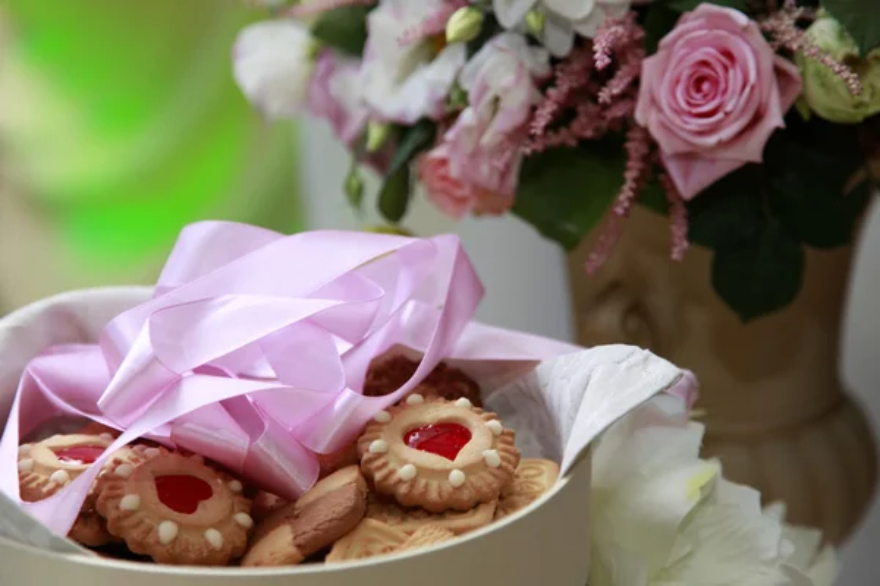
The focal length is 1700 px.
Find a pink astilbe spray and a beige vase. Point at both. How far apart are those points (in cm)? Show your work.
Pink astilbe spray: at (599, 115), depth ≈ 79.1 cm
Beige vase: at (745, 369), depth ≈ 85.7 cm
Offset across the image ≈ 14.5 cm
Depth offset = 85.7 − 79.1 = 6.6 cm
Distance = √(offset across the image² + depth offset²) = √(14.5² + 6.6²) = 15.9 cm
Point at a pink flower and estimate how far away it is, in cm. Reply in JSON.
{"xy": [496, 113], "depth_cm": 78.9}
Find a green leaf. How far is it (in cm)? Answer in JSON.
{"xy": [816, 182], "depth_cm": 79.1}
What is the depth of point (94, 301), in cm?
70.1
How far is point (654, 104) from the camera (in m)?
0.759
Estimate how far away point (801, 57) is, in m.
0.756
